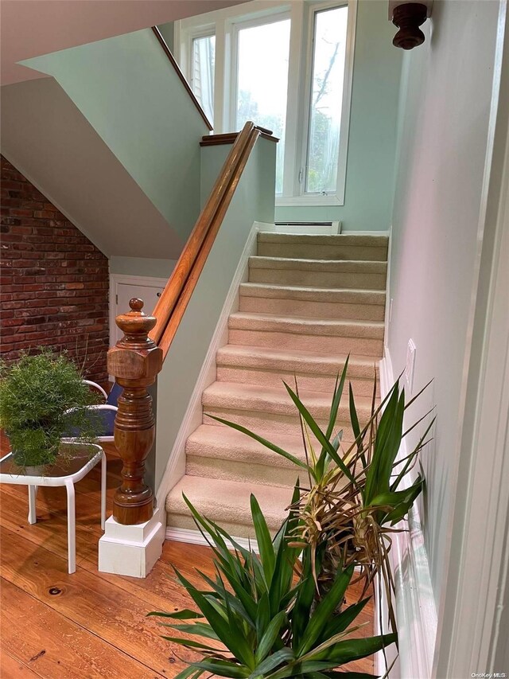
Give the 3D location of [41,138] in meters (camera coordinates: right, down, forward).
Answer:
(-1.40, -1.32, 3.11)

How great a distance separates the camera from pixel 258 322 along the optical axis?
295 centimetres

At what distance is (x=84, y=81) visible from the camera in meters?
2.78

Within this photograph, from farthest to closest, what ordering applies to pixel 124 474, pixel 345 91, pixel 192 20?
pixel 192 20 → pixel 345 91 → pixel 124 474

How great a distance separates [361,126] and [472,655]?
4635 millimetres

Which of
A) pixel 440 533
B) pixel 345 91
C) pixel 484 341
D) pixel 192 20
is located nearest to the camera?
pixel 484 341

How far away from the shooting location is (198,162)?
3.96 m

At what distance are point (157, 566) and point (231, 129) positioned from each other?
15.7ft

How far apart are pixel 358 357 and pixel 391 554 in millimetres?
1579

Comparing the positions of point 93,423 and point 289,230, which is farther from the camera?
point 289,230

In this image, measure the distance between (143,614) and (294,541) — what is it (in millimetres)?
1038

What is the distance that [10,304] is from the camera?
3.69 metres

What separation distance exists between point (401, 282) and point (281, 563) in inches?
55.4

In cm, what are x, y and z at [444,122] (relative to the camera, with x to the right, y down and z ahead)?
(46, -53, 115)

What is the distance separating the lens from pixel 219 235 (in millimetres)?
2777

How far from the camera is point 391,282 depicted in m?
2.72

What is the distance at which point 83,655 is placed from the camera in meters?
1.51

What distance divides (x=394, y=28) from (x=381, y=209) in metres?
1.62

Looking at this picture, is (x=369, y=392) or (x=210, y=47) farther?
(x=210, y=47)

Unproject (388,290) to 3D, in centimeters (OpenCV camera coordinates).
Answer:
(82, -30, 289)

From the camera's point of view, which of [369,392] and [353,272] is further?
[353,272]

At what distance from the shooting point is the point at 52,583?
1830 millimetres

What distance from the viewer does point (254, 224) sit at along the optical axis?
11.7 feet
